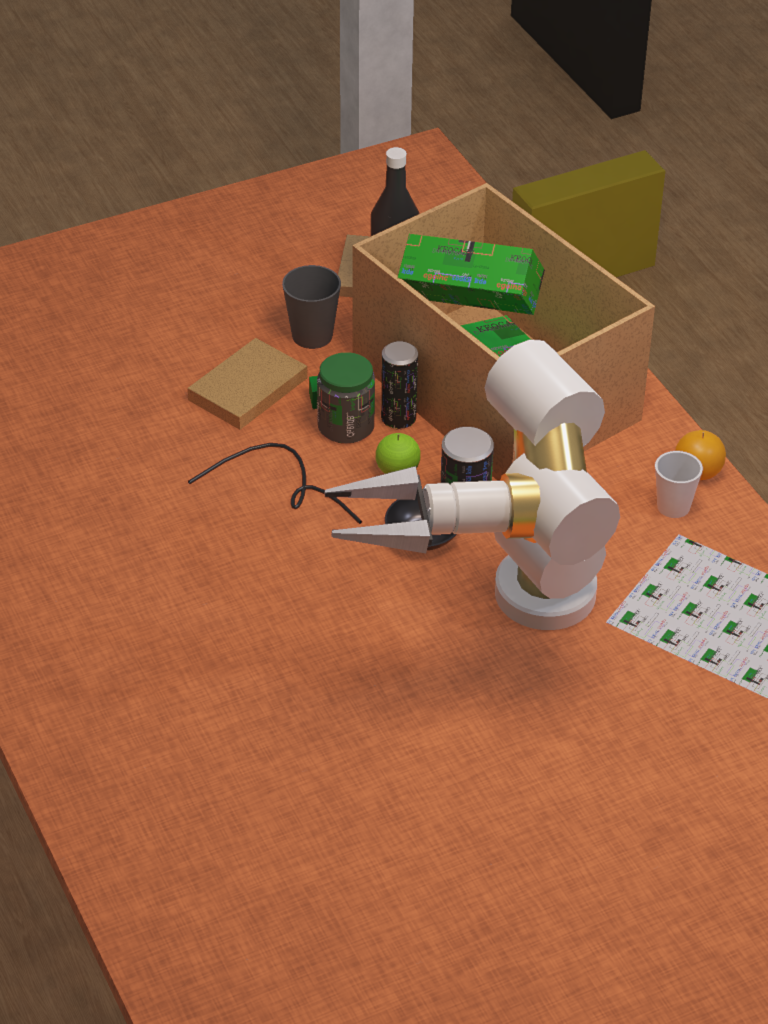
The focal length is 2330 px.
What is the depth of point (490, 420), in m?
3.37
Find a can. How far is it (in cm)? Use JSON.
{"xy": [466, 456], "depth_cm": 329.9}
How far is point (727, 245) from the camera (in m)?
5.39
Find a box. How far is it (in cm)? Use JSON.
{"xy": [472, 273], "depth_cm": 338.0}
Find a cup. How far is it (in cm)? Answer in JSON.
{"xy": [311, 304], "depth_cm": 356.1}
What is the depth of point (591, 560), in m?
3.16
